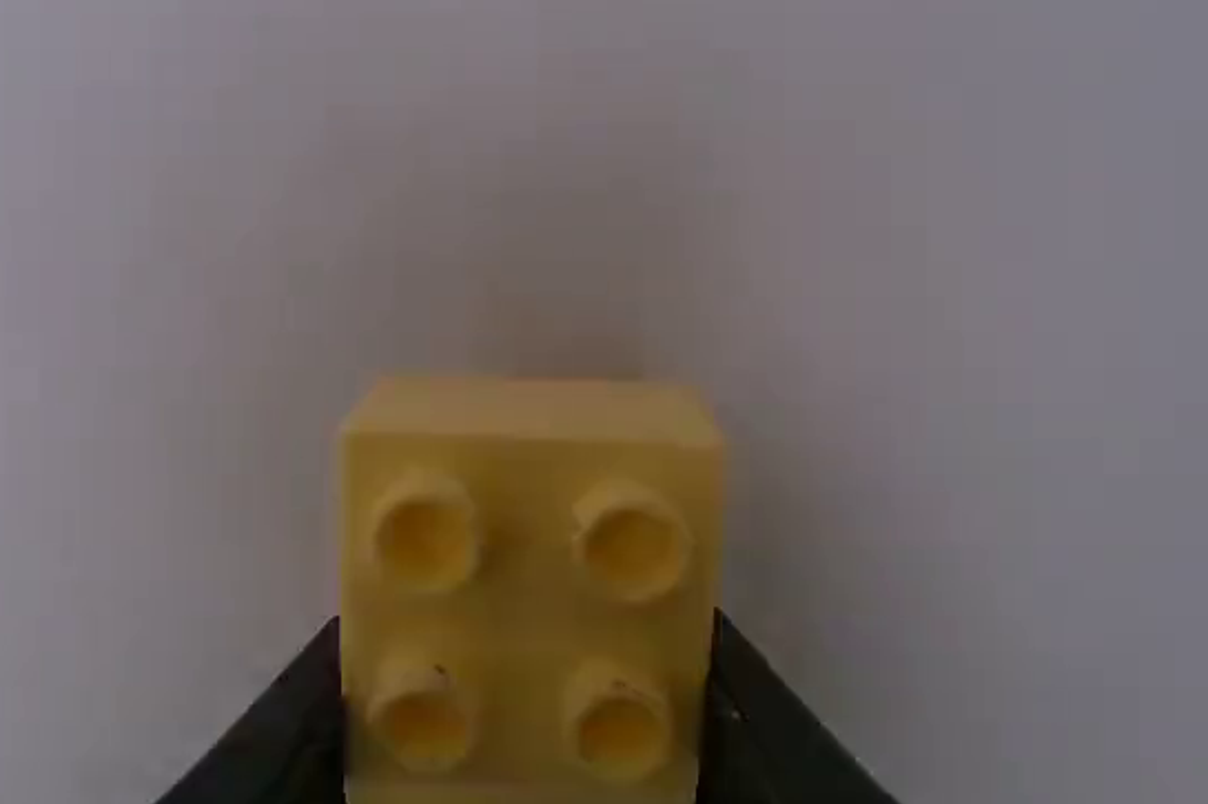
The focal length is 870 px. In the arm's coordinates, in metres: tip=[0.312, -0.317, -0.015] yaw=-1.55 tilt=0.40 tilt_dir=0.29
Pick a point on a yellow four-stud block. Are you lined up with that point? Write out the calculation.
Yellow four-stud block: pixel (528, 623)
Going straight down, the gripper lands at: (524, 654)
Offset right in the picture ~ 0.003 m
Offset up in the picture ~ 0.013 m
Picture right, in the arm's axes = (cos(yaw), sin(yaw)) = (cos(-1.55), sin(-1.55)) = (0.021, -1.000)
Picture up, in the arm's axes = (-sin(yaw), cos(yaw)) = (1.000, 0.021)
Move = offset right * picture right + offset up * picture up = 0.003 * (0.021, -1.000) + 0.013 * (1.000, 0.021) = (0.013, -0.003) m
Target = tip + move = (0.312, -0.317) + (0.013, -0.003) = (0.325, -0.320) m
Length of the move = sqrt(0.013**2 + (-0.003)**2) = 0.013 m
Lined up (within 0.02 m)? 0.013 < 0.02, so yes
